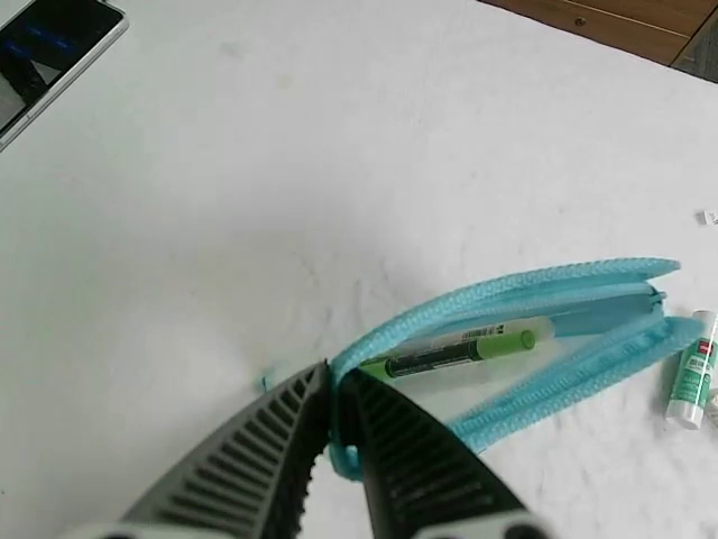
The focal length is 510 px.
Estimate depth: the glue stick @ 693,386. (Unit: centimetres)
31.9

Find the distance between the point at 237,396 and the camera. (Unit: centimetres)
33.0

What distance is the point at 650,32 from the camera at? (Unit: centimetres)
122.7

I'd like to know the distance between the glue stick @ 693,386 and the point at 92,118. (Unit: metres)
0.478

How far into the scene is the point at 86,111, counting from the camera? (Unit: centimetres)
41.4

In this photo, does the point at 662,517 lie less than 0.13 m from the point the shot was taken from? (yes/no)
No

